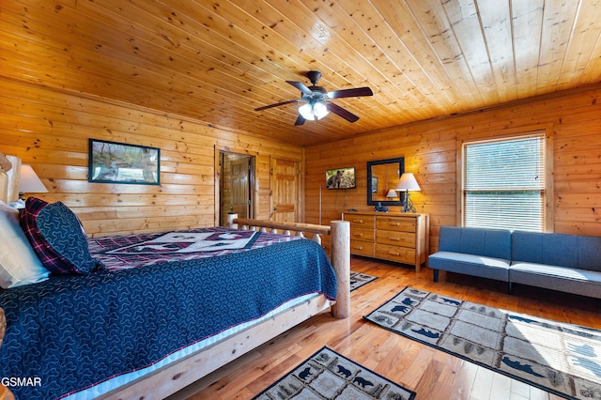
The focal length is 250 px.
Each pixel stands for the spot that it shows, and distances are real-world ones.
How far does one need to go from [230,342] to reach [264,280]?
426 millimetres

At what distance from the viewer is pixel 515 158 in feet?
11.2

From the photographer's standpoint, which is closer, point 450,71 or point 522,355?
point 522,355

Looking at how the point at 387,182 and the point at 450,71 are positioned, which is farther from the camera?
the point at 387,182

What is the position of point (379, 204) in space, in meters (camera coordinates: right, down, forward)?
(1.48, 0.08, 4.59)

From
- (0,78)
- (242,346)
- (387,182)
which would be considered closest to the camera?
(242,346)

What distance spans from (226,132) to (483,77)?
377 cm

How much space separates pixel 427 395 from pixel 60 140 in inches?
170

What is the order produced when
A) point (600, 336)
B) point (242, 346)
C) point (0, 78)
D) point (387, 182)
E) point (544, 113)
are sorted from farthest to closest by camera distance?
point (387, 182), point (544, 113), point (0, 78), point (600, 336), point (242, 346)

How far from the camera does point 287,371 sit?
1679 millimetres

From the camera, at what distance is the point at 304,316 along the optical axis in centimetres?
208

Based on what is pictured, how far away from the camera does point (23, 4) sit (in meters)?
1.67

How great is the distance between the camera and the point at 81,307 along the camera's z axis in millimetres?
1039

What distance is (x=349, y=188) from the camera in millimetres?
5086

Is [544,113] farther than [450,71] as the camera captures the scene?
Yes

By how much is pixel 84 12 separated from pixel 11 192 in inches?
68.4

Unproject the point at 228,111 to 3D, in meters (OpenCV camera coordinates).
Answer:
(-1.07, -1.32, 3.66)

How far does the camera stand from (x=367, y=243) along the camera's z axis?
443 cm

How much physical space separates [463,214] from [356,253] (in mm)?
1848

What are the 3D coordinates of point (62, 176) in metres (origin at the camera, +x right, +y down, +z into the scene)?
(-2.84, -0.27, 2.93)

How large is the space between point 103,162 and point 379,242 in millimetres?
4258

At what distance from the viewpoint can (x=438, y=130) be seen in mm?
4023

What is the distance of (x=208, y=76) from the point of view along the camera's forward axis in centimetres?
266
